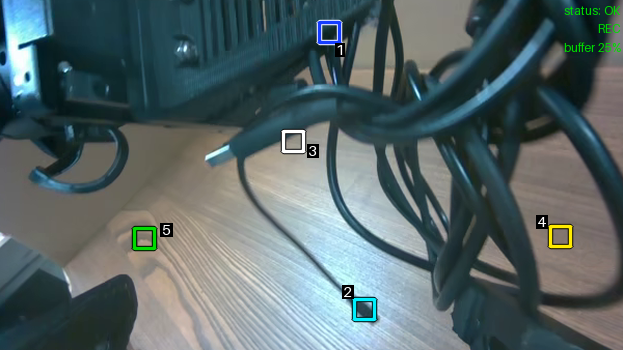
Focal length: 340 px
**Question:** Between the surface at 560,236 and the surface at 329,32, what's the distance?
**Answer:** 15.4 in.

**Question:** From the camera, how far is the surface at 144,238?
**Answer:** 29.6 in.

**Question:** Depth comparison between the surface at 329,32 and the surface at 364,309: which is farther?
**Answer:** The surface at 364,309.

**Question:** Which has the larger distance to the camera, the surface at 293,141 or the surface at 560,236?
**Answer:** The surface at 293,141.

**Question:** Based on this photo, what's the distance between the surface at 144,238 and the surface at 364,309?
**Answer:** 21.8 in.

